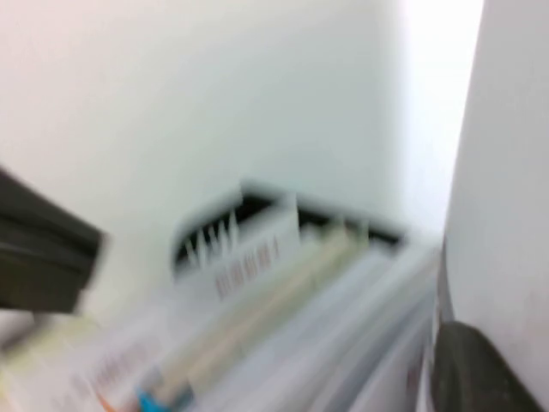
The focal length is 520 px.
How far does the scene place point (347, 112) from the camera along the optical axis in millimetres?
462

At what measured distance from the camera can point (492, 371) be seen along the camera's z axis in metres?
0.089

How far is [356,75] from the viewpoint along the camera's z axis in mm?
449

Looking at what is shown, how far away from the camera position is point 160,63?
379 millimetres

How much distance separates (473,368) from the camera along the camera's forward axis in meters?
0.090

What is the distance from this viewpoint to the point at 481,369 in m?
0.090

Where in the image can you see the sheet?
(515, 172)
